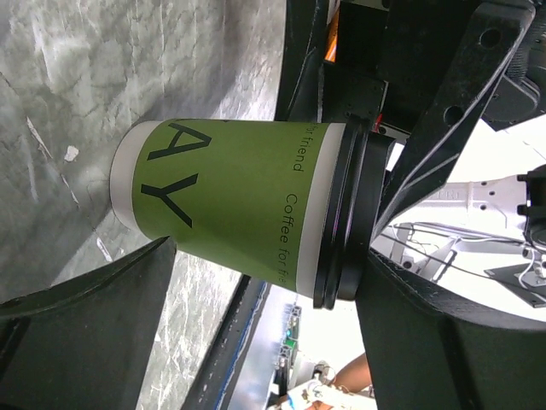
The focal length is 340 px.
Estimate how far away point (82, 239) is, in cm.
14.6
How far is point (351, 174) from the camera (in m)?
0.118
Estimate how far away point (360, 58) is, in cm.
20.2
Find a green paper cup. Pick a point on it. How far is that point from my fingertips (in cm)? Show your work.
Where the fingertips would meet: pixel (258, 246), depth ≈ 14.9 cm
Green paper cup: pixel (237, 190), depth ≈ 13.0 cm
Forward = object depth - fingertip depth = 13.0 - 14.9 = -1.9 cm
Right of the fingertips ≈ -0.7 cm
Down from the fingertips ≈ -2.4 cm
Total distance = sqrt(forward^2 + right^2 + down^2) = sqrt((-1.9)^2 + (-0.7)^2 + (-2.4)^2) = 3.1 cm
